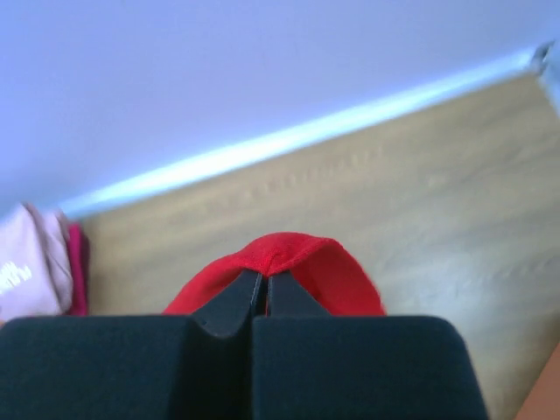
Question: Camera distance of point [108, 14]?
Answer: 369 millimetres

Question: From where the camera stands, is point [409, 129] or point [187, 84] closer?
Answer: point [187, 84]

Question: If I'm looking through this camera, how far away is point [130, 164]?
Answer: 648 millimetres

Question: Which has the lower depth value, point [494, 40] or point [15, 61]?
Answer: point [15, 61]

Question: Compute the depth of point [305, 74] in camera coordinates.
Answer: 508 millimetres

